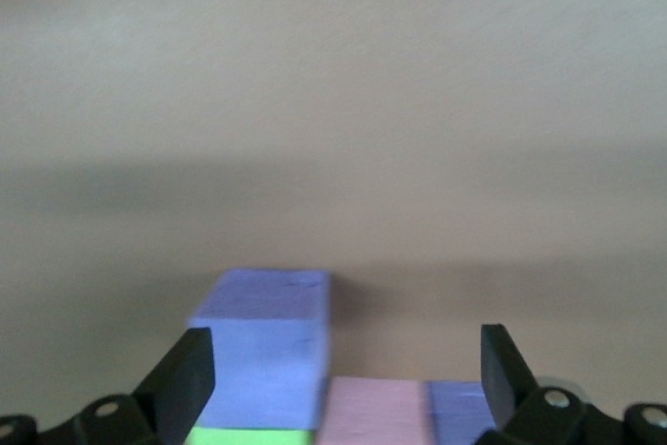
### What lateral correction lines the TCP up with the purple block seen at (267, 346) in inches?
Left by 1.7 inches

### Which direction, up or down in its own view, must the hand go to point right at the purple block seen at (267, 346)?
Down

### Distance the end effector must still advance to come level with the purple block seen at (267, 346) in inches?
About 2.3 inches

